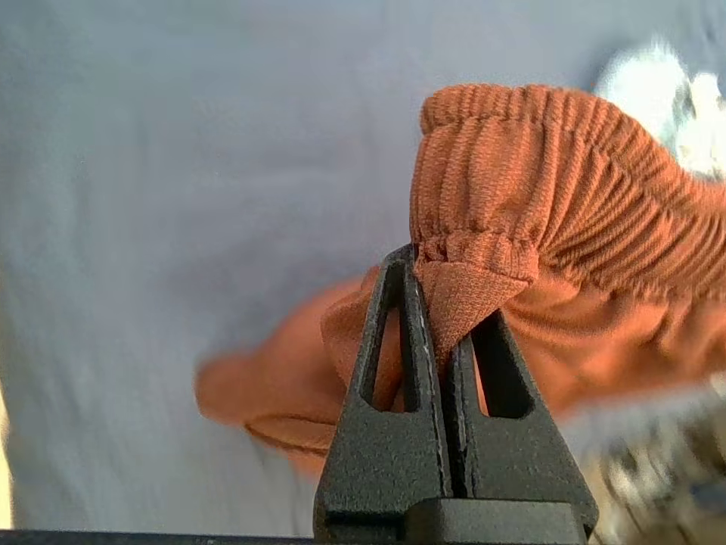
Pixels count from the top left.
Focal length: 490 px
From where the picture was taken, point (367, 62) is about 0.561 m away.
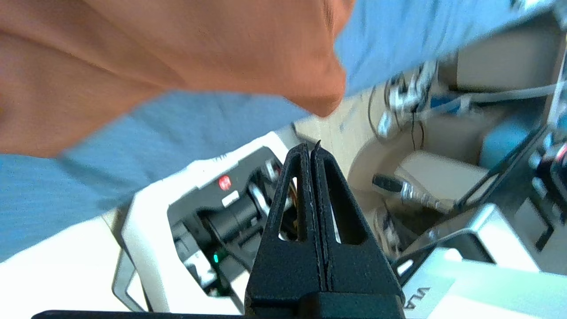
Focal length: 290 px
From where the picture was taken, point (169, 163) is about 0.238 m away.
